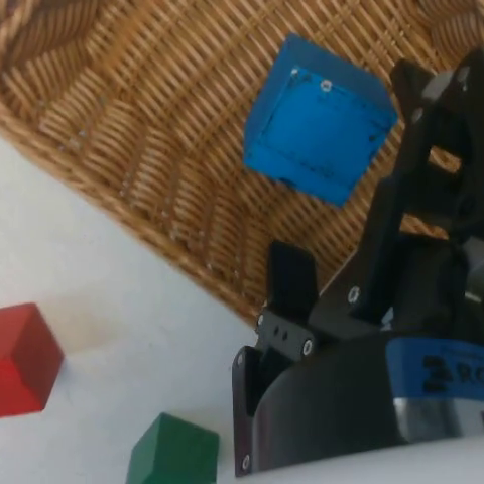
Q1. Width across the cube seen at [318, 119], please. I need it in cm.
A1. approx. 6.1 centimetres

Q2. Tell me how far it is between the wicker seen at [132, 132] and the cube seen at [318, 119]. I need it in cm.
A2. approx. 9.8 centimetres

Q3. Of the wicker seen at [132, 132] and the cube seen at [318, 119], which one is farther from the camera?
A3. the wicker

